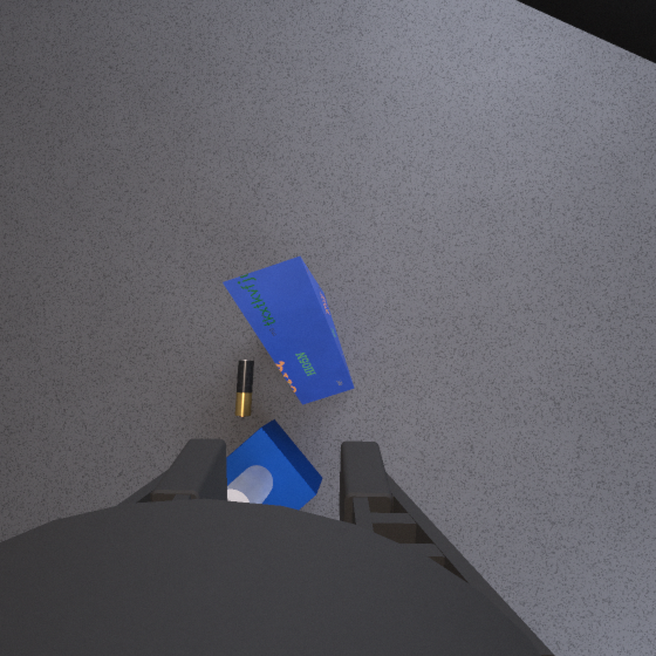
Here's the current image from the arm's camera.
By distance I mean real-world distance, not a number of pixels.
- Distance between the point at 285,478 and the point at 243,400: 8.1 cm
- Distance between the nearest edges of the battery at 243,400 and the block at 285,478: 1.6 cm
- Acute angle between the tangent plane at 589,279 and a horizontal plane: 0°
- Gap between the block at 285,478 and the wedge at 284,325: 2.8 cm
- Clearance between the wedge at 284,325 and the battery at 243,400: 3.0 cm
